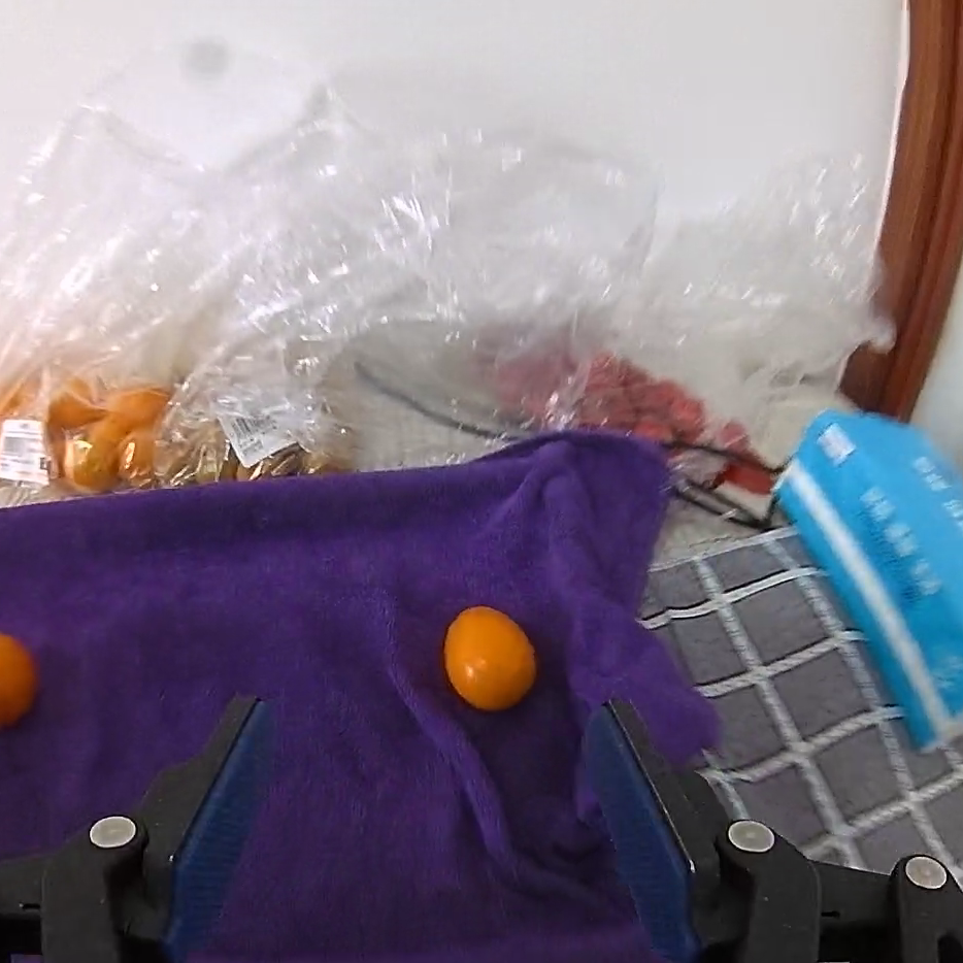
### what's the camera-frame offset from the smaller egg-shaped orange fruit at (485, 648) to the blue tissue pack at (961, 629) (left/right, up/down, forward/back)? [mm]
right by 180, up by 4 and back by 42

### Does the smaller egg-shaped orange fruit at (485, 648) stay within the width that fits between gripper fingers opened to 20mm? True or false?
False

